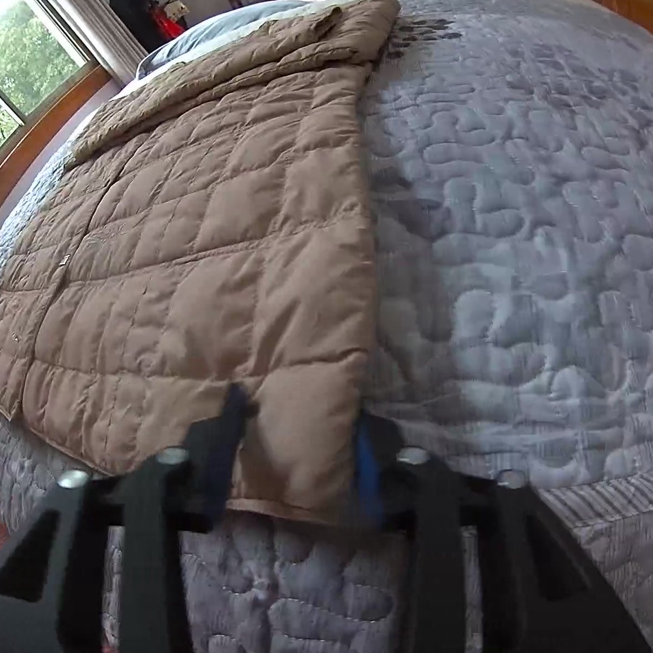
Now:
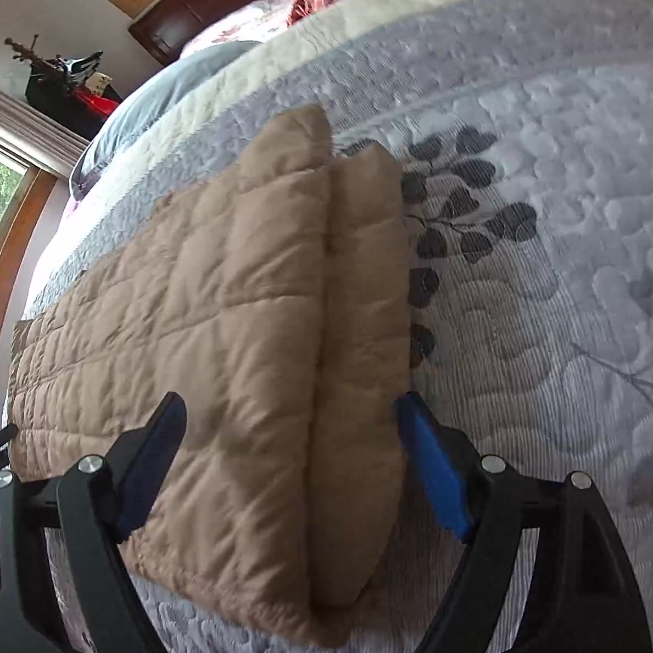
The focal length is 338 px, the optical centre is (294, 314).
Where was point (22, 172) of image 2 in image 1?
[81, 63]
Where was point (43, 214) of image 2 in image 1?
[88, 102]
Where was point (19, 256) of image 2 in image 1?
[55, 129]
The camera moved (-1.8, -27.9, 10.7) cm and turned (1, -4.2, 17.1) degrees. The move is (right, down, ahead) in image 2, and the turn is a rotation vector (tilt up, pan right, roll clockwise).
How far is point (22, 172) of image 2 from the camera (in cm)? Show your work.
Same point in image 1: (81, 63)
Lens distortion: too large to triangulate
Depth by eye ≈ 145.9 cm
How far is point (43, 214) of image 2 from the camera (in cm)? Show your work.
Same point in image 1: (88, 102)
Lens distortion: too large to triangulate
Depth by eye ≈ 147.4 cm
